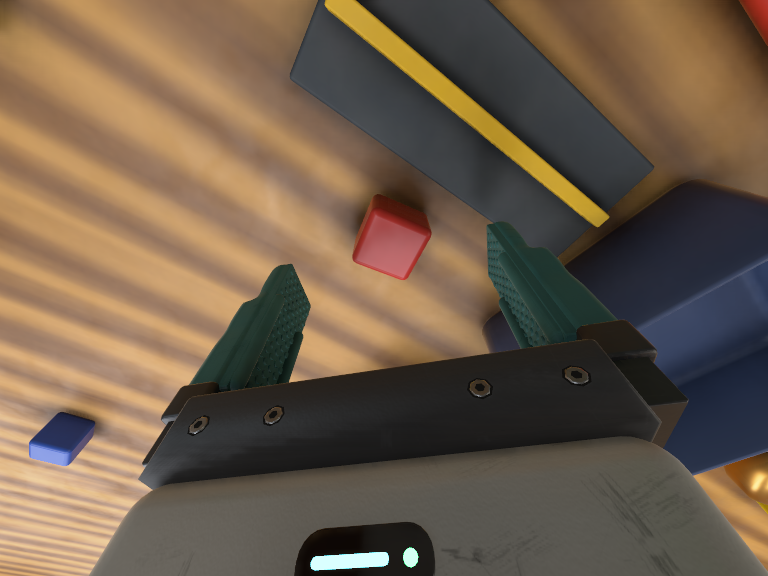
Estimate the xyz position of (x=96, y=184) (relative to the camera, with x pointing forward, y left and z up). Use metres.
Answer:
(0.178, 0.169, 0.061)

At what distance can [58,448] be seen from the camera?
28.2 cm

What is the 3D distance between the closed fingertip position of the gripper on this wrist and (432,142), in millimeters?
67

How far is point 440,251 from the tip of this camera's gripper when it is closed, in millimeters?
61

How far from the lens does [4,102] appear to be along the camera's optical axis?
0.15 metres

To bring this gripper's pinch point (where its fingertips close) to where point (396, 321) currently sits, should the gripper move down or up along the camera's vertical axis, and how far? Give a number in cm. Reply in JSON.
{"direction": "down", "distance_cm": 3.6}

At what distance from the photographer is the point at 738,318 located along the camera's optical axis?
224mm

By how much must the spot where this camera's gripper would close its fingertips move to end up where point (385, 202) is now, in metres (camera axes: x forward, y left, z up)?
(0.015, 0.003, 0.038)

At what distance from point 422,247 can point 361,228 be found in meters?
0.04

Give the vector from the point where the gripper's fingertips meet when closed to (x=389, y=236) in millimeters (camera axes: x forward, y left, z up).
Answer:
(10, 1, 18)

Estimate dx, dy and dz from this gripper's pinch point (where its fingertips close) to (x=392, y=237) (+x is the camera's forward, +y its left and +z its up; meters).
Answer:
(0.010, -0.001, 0.017)

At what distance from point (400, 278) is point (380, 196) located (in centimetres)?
4.9

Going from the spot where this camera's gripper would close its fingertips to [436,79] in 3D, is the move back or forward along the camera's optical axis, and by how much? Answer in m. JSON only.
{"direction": "back", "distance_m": 0.023}

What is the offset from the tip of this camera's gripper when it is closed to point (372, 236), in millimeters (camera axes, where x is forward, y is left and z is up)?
(10, 10, 18)

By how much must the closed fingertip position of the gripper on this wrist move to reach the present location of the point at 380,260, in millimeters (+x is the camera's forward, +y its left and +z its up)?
(18, 6, 6)

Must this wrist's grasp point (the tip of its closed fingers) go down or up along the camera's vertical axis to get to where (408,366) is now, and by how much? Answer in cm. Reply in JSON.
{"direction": "down", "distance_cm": 2.7}

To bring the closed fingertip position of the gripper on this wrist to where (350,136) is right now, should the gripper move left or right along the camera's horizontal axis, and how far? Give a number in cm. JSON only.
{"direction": "left", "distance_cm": 2.2}

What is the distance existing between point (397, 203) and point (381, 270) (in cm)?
4.0

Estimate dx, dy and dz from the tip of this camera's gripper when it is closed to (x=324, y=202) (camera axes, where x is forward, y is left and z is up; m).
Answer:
(0.030, 0.040, 0.042)

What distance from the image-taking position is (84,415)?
1.006ft
